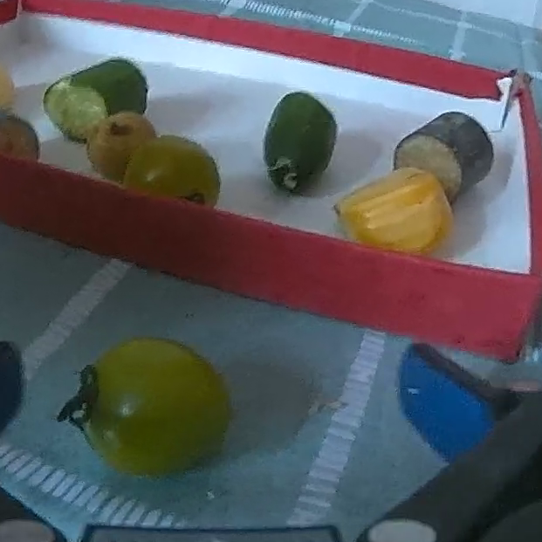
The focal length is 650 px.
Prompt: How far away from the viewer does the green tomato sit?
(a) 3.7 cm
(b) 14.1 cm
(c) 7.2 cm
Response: b

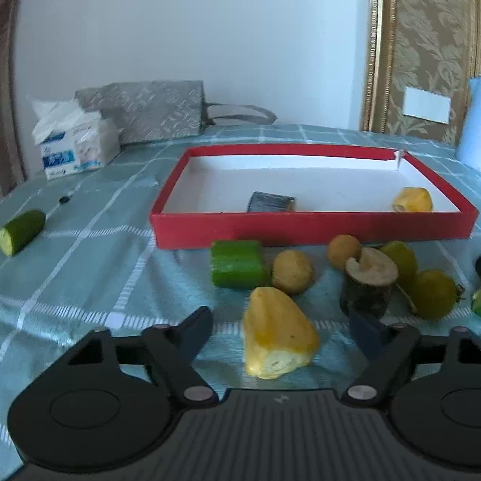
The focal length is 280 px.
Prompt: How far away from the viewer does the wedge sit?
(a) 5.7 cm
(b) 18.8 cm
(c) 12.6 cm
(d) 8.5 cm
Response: c

